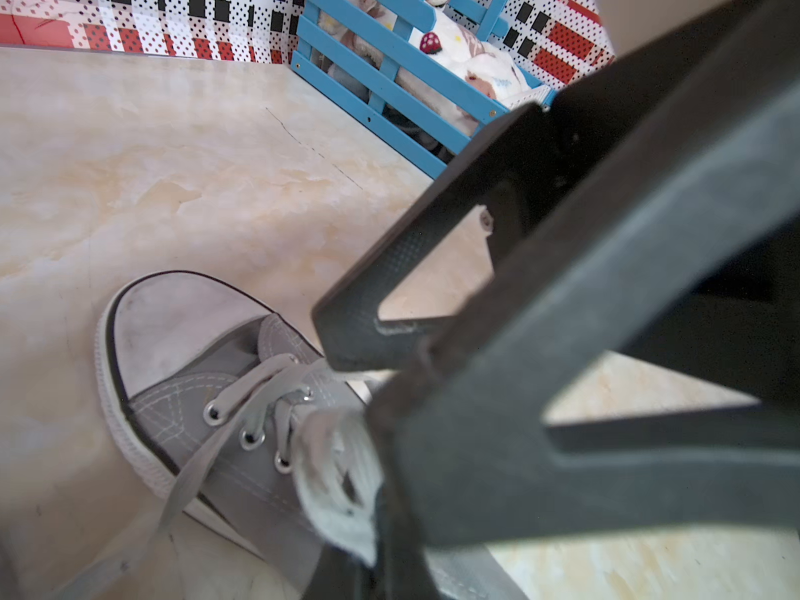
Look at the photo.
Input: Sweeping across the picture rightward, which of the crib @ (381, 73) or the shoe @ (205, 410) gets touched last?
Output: the crib
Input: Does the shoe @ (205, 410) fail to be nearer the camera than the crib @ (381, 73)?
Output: no
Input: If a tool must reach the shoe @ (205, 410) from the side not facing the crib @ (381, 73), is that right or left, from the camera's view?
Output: left
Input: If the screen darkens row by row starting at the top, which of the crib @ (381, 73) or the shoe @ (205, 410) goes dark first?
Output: the crib
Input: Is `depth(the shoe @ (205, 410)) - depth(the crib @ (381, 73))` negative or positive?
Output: negative
